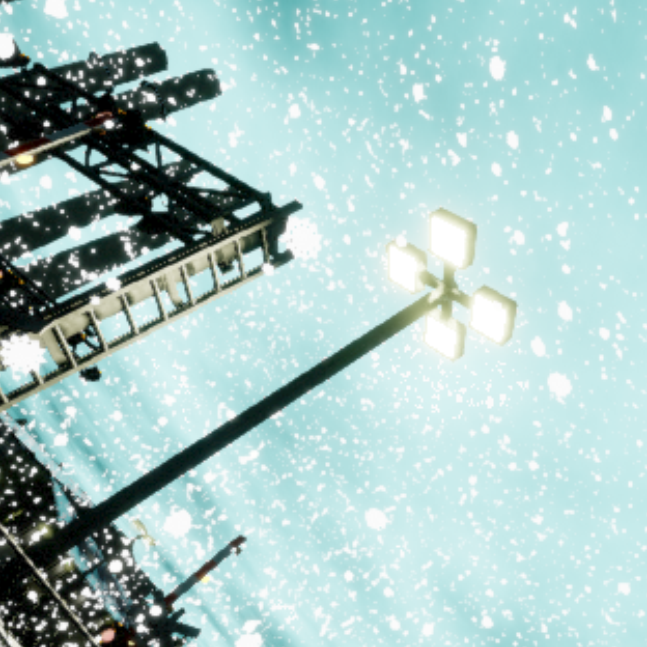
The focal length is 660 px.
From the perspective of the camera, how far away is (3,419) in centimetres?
5737

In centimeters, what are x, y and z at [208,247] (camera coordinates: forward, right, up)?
(1030, -157, 98)

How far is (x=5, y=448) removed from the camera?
5322cm

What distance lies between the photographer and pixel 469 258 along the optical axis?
981cm

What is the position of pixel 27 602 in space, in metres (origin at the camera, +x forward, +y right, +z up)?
(51.42, -22.33, -21.50)

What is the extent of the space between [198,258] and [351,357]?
2.68m

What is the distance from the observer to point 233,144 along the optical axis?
22.7ft

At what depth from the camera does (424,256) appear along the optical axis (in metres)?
10.7

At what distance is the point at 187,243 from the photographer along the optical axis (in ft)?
39.1

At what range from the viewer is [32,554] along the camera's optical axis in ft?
23.5

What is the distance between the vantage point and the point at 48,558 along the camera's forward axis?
7.23 meters

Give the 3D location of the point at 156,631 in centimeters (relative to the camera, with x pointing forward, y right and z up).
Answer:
(1617, -414, -768)

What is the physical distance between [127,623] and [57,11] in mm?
59814

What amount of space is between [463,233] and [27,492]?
46.4 metres

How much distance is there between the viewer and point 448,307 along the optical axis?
10612 millimetres
